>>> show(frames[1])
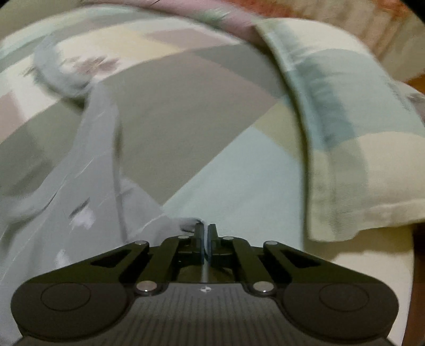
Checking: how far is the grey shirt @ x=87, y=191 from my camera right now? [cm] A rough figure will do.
13 centimeters.
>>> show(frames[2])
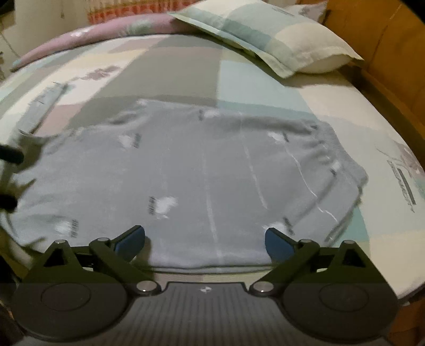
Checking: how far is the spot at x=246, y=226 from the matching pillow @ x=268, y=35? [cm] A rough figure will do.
49 centimeters.
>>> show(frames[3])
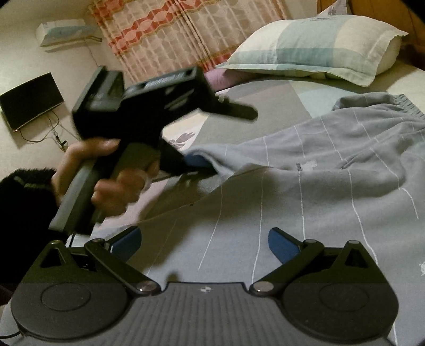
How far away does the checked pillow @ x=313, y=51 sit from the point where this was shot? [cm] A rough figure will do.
35 centimeters.
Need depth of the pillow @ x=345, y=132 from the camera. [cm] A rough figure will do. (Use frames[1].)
20 centimeters.
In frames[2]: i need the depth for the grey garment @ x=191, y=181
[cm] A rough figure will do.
19 centimeters.
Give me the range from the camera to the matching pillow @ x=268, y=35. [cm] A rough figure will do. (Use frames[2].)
38 centimeters.
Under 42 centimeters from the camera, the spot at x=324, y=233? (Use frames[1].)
Yes.
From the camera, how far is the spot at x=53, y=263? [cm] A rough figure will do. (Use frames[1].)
10 centimeters.
